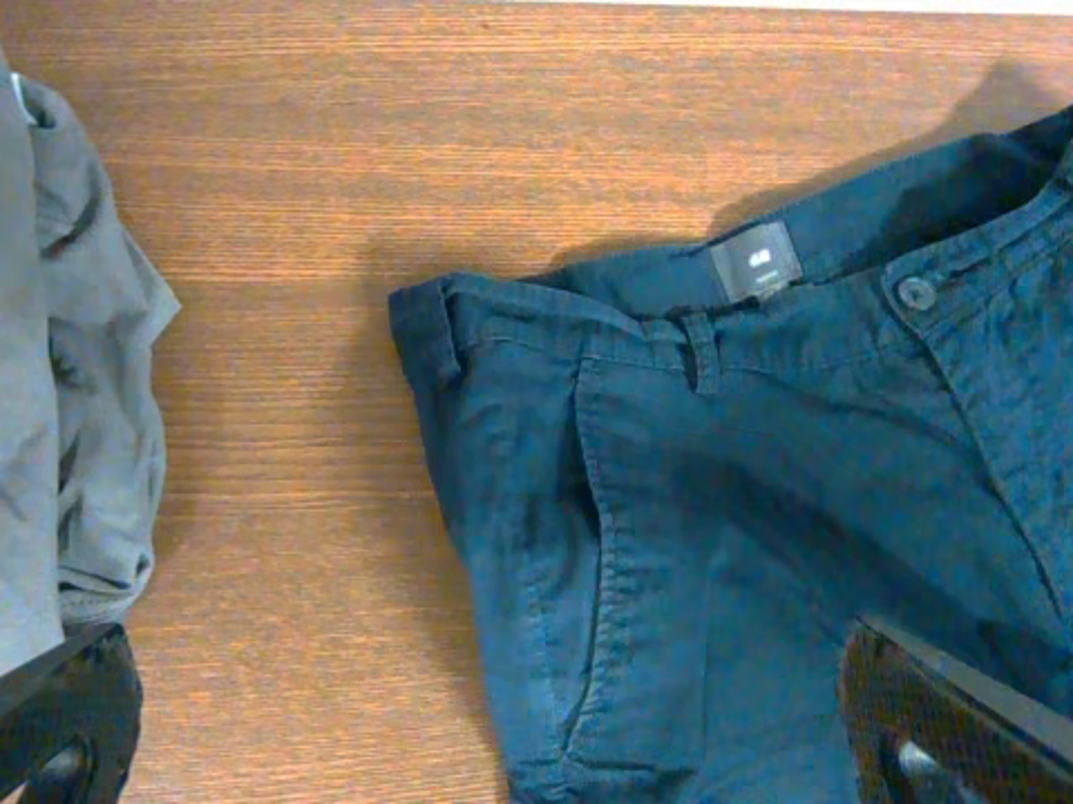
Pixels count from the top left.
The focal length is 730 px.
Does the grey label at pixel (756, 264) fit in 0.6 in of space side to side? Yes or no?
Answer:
No
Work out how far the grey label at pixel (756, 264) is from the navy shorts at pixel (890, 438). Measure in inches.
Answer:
4.1 in
